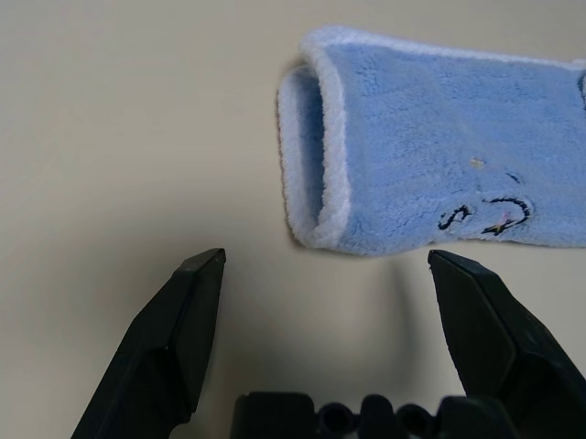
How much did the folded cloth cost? The photo doesn't show what the cloth cost, so I can't tell.
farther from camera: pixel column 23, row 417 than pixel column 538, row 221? No
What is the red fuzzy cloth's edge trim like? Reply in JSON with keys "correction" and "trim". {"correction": "The fuzzy cloth is light blue, not red.", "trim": "fluffy and white or very pale"}
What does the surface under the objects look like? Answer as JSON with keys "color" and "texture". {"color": "pale beige or off-white", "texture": "smooth and plain"}
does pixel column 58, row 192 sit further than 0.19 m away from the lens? No
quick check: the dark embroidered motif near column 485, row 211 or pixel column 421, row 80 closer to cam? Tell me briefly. Closer: the dark embroidered motif near column 485, row 211
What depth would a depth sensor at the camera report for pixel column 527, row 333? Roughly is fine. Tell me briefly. 0.07 m, roughly.
